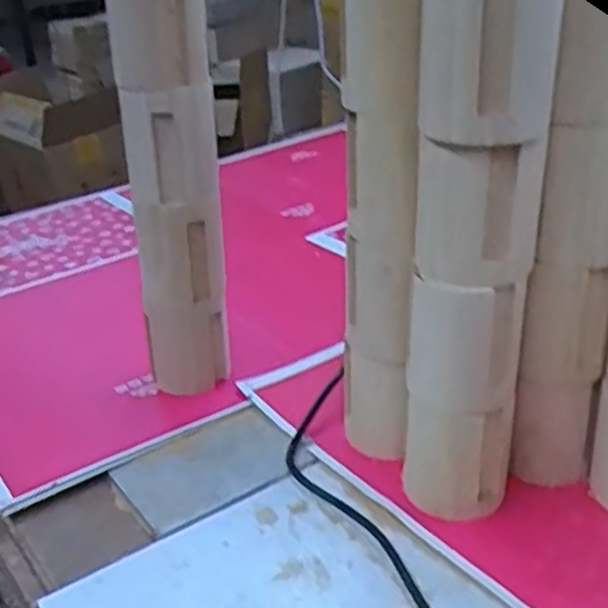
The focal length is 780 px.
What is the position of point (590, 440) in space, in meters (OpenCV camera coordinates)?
(0.225, 0.107, 0.626)

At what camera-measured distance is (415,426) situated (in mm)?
608

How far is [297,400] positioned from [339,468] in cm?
9.0

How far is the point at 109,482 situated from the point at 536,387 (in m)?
0.362

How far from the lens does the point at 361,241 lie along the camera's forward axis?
61.0cm

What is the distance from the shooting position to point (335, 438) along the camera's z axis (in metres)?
0.704

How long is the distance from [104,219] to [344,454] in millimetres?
777

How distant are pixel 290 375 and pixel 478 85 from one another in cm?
40.1

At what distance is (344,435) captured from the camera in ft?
2.316

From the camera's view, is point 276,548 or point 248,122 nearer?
point 276,548

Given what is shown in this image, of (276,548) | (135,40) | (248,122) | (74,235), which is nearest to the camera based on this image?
(276,548)

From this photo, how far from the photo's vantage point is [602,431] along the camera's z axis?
0.612 meters

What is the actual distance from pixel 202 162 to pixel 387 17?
0.795 ft

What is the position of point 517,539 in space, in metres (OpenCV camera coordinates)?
(0.158, 0.175, 0.589)

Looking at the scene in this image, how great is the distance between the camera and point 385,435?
0.665 m

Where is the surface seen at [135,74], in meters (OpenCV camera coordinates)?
(-0.148, -0.201, 0.681)

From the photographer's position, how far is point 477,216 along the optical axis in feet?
1.675

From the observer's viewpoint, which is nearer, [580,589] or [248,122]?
[580,589]

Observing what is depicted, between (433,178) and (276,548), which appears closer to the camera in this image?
(433,178)

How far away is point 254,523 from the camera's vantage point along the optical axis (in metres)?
0.612

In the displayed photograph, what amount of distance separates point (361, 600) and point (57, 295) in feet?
2.541

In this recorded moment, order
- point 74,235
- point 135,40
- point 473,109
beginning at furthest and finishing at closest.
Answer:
point 74,235 → point 135,40 → point 473,109

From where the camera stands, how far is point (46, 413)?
1400 mm
